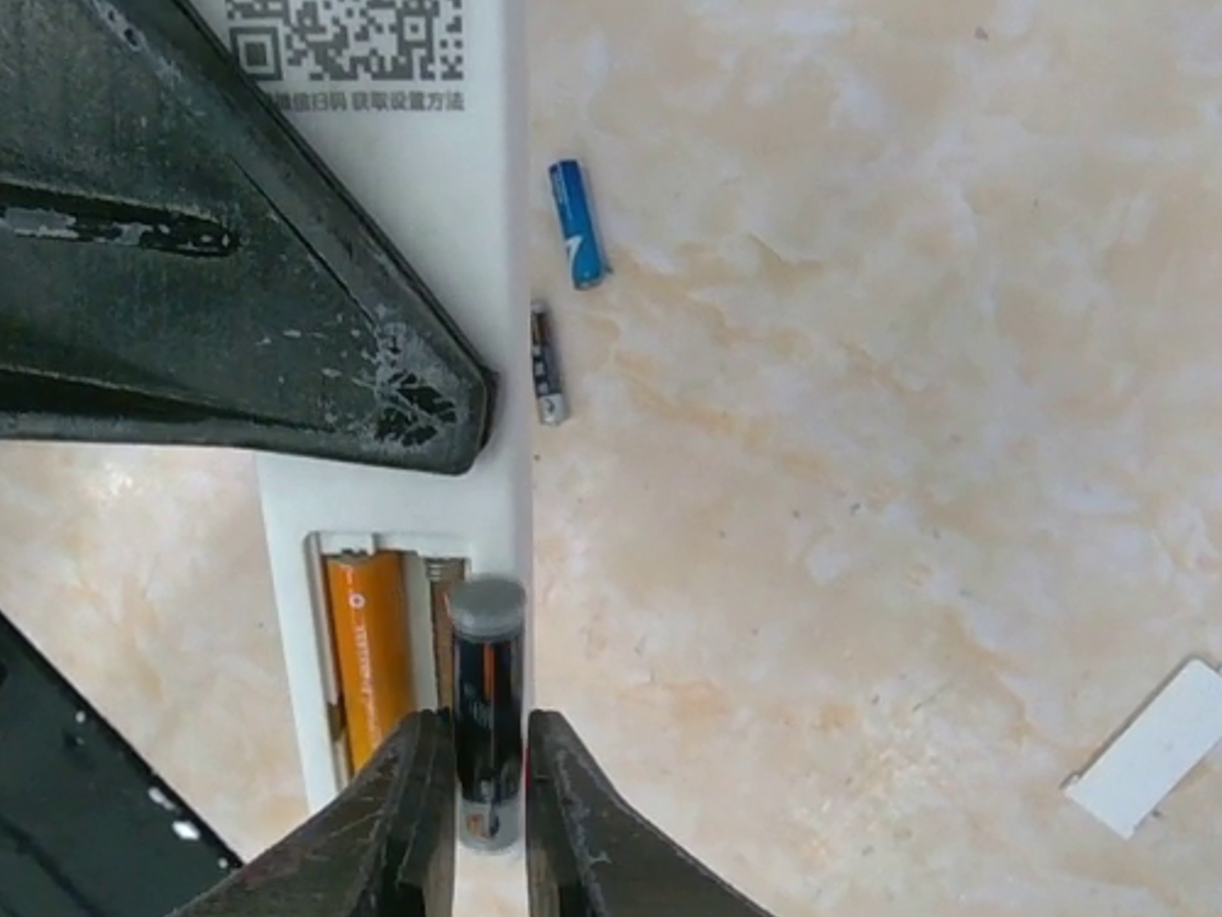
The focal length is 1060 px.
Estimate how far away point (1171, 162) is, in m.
0.329
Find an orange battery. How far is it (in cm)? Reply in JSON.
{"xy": [362, 578], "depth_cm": 14.5}
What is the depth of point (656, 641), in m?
0.382
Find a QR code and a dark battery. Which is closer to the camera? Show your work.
QR code: pixel (314, 33), depth ≈ 10.9 cm
Dark battery: pixel (485, 602), depth ≈ 13.0 cm
Compare the depths: 10.9 < 13.0
Closer to the camera: QR code
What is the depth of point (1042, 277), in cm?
34.1
